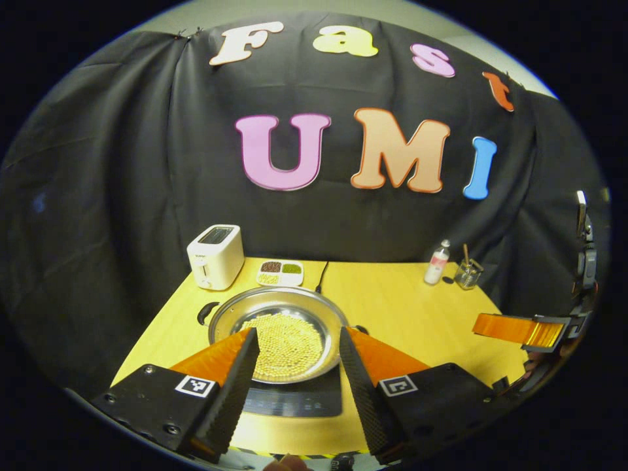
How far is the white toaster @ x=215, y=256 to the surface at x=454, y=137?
Around 0.910 meters, point to point.

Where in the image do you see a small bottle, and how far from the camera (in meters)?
x=437, y=263, 0.629 meters

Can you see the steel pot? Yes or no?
Yes.

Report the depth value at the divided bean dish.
The depth is 0.690 meters.

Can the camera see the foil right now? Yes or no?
No.

